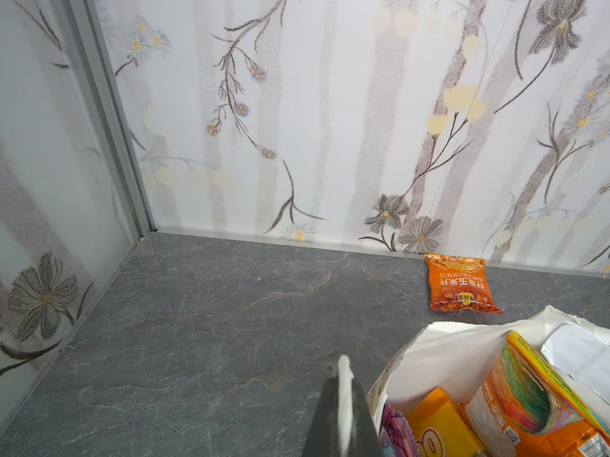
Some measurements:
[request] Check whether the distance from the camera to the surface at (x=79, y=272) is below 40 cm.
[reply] No
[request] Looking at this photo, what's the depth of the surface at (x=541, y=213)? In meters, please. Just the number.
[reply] 0.582
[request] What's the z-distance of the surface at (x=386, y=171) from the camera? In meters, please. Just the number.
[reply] 0.552
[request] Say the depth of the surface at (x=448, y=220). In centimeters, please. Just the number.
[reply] 60.9
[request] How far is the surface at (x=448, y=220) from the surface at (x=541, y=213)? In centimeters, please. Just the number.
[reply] 21.9
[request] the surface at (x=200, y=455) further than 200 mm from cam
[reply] Yes
